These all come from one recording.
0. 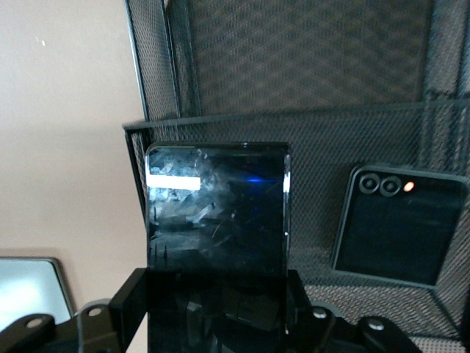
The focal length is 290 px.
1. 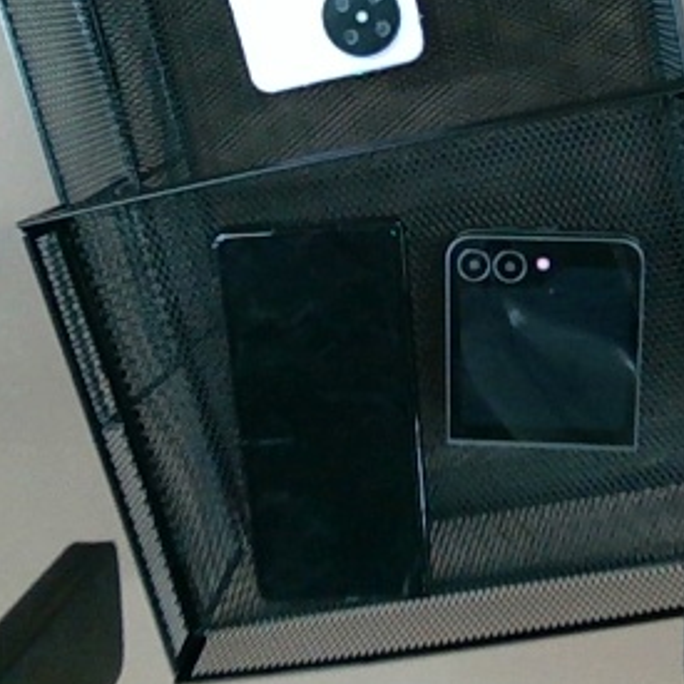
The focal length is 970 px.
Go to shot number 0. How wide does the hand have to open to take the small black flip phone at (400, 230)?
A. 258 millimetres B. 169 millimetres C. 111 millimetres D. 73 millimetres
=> D
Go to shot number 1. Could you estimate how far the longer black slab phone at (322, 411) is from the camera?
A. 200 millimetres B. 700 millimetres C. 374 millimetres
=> C
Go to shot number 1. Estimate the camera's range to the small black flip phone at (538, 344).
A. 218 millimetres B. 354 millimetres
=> B
